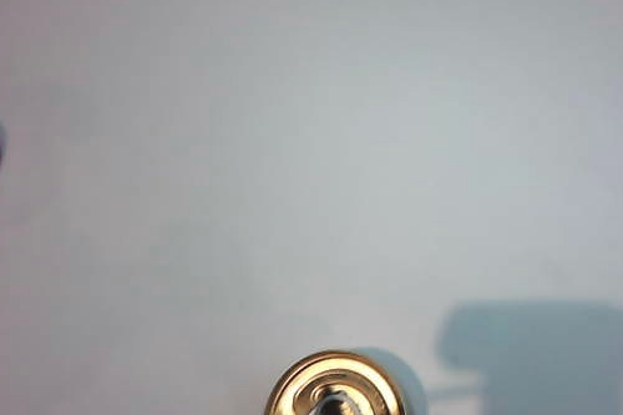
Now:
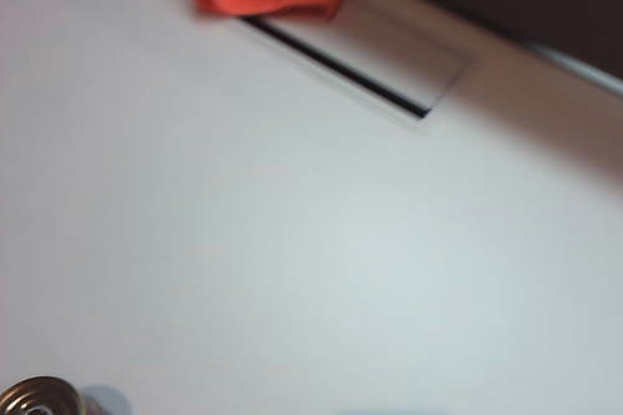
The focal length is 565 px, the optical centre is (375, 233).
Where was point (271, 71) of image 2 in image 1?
out of view
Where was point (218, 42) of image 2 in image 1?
out of view
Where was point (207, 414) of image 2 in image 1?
[82, 116]
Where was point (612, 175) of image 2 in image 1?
out of view
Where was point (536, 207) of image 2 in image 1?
out of view
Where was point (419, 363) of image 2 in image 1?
[325, 5]
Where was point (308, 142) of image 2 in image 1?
out of view
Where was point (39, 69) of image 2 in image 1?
out of view
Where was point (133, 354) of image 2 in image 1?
out of view
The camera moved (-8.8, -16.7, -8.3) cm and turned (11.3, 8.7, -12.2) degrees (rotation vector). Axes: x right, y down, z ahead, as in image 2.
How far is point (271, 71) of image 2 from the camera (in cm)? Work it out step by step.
Match in image 1: out of view, so can't triangulate
Estimated depth ≈ 54.0 cm
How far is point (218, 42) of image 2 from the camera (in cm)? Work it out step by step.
Match in image 1: out of view, so can't triangulate
Estimated depth ≈ 55.3 cm
